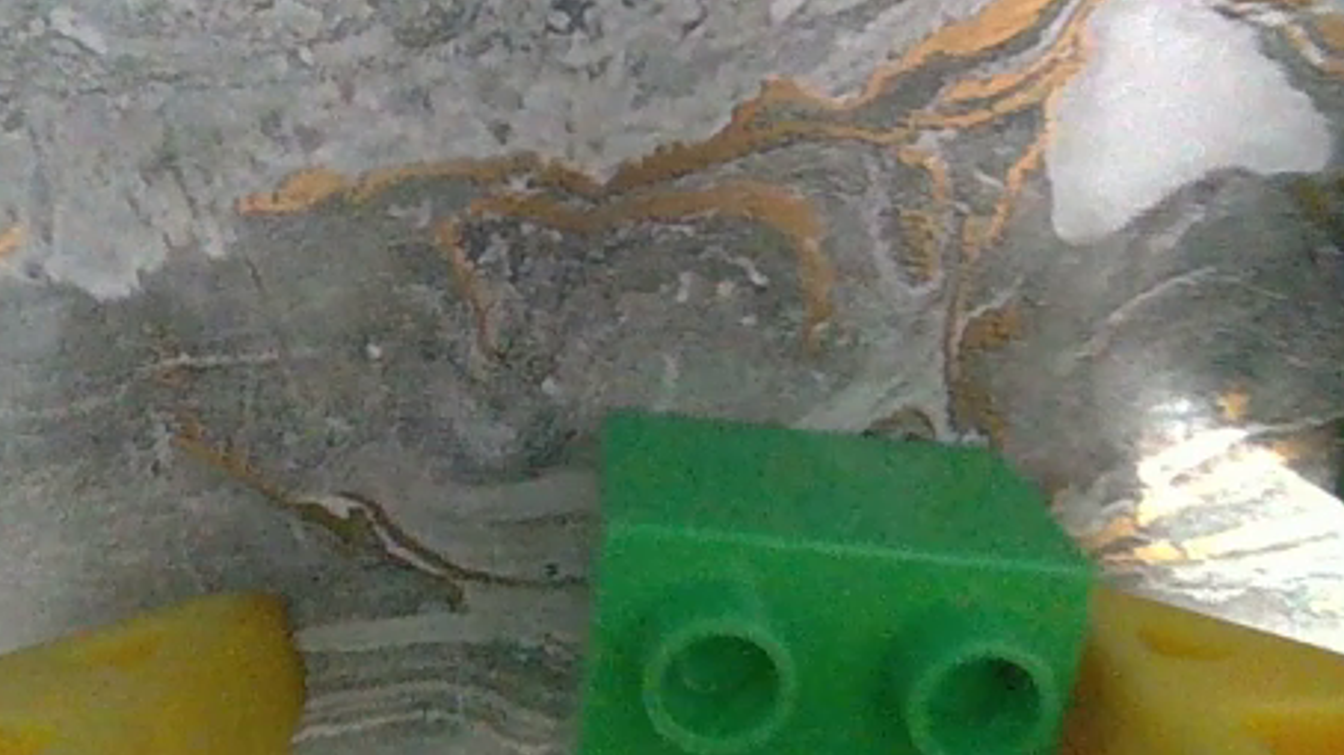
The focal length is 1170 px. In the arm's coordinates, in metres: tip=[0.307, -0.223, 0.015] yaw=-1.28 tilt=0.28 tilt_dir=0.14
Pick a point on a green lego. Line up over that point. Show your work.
Green lego: at (836, 691)
Where the gripper would land: (643, 655)
Error right in the picture ≈ 0.011 m
Error up in the picture ≈ 0.008 m (measured parallel to the ground, though from here the point appears below the landing spot)
Picture right, in the arm's axes = (cos(yaw), sin(yaw)) = (cos(-1.28), sin(-1.28)) = (0.287, -0.958)
Picture up, in the arm's axes = (-sin(yaw), cos(yaw)) = (0.958, 0.287)
Move = error right × picture right + error up × picture up = 0.011 × (0.287, -0.958) + 0.008 × (0.958, 0.287) = (0.011, -0.008) m
New position = tip + move = (0.307, -0.223) + (0.011, -0.008) = (0.318, -0.231) m
Length of the move = √(0.011² + (-0.008)²) = 0.014 m
Lined up already (within 0.02 m)? 0.014 < 0.02, so yes
